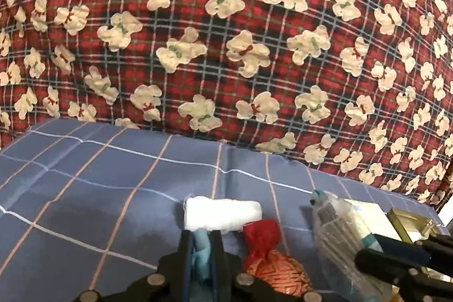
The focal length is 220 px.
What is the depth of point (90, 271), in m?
0.154
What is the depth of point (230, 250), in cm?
20.5
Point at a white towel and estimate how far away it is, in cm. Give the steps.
Pixel: (204, 212)
Edge pixels: (184, 213), (261, 213)
Apparent size = 261 − 184 = 77 px
Actual size ≈ 7.9 cm
Depth = focal length × actual size / apparent size = 220 × 7.9 / 77 = 22.6 cm
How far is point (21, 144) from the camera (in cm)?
27.9
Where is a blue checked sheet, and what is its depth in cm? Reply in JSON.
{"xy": [77, 206], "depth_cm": 20.9}
